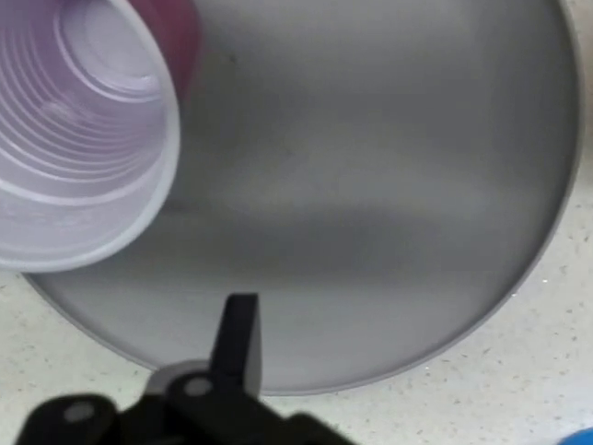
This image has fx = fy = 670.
In the actual world, pixel <170, 329> is how far from the grey plate located at <382, 146>?
~144 mm
Could you check which is nearer to the camera, the grey plate located at <382, 146> or pixel <158, 331>?
The grey plate located at <382, 146> is nearer.
Tell me the distance from the viewpoint to pixel <199, 392>.
Close to 109 mm.
depth from camera for pixel <124, 208>
Around 207 mm.
How far away from the viewer does pixel <399, 334> sit?
Close to 340 mm.
Which is closer to where the photo was taken from, pixel <298, 279> or pixel <147, 125>?
Pixel <147, 125> is closer.
For the log: distance between pixel <298, 279> and pixel <158, 331>?
Just about 79 mm.
